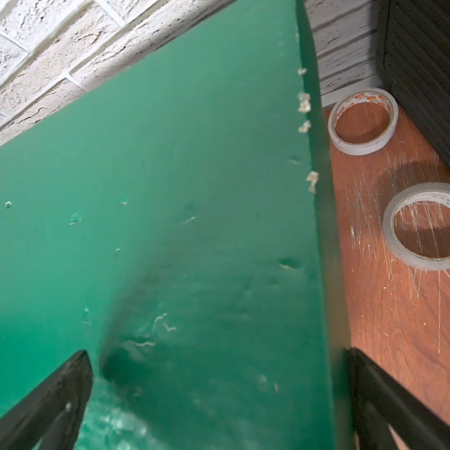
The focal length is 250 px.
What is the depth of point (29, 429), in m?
0.061
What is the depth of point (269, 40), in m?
0.094
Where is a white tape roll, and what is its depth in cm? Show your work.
Position in the image: (447, 194)
Opposite edges: (436, 182), (436, 269)
Apparent size = 269 - 182 = 87 px
Real size ≈ 9.6 cm
Distance from the camera = focal length · real size / apparent size = 250 · 9.6 / 87 = 27.6 cm
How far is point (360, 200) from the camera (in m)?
0.380
